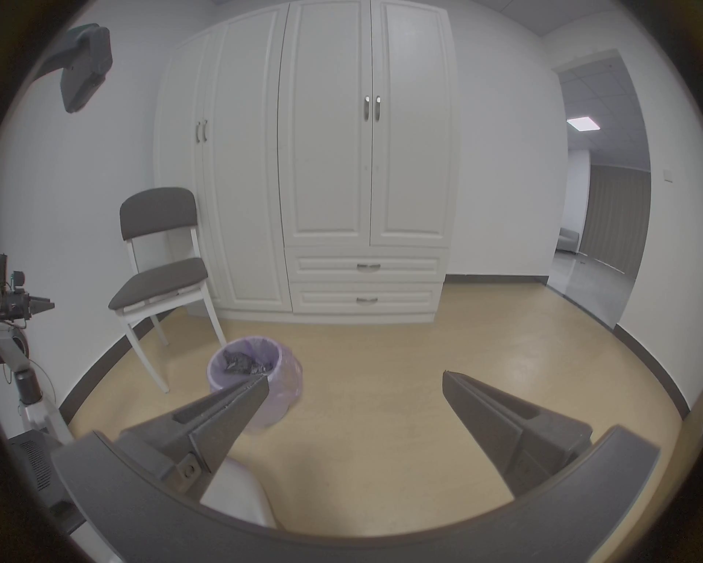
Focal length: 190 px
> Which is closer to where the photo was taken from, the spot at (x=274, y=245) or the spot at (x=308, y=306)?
spot at (x=274, y=245)
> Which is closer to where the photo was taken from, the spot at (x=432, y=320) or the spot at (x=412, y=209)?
spot at (x=412, y=209)
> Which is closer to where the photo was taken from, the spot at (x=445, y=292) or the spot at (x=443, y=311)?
spot at (x=443, y=311)
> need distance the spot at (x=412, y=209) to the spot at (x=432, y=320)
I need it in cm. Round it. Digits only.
63
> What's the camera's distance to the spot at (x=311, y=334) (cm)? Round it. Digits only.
97
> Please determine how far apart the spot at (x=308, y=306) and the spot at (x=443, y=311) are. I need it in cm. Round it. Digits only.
84
